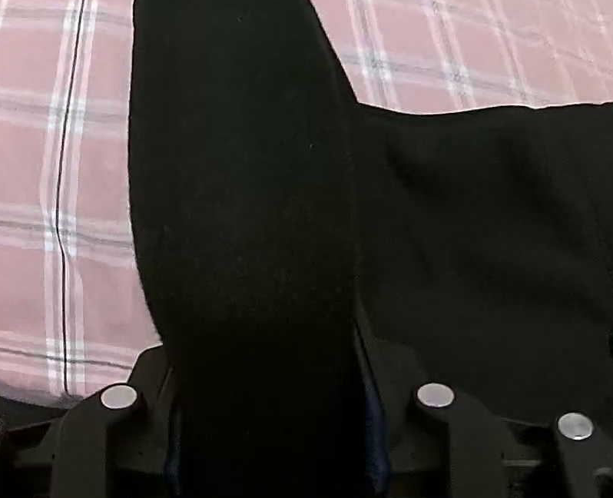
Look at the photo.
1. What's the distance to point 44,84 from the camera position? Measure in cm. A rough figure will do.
27
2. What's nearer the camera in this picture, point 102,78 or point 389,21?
point 102,78
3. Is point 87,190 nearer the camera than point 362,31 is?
yes
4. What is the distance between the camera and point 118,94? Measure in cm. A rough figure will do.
29
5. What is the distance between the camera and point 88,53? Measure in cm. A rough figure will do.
29
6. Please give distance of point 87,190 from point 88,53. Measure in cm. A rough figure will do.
10
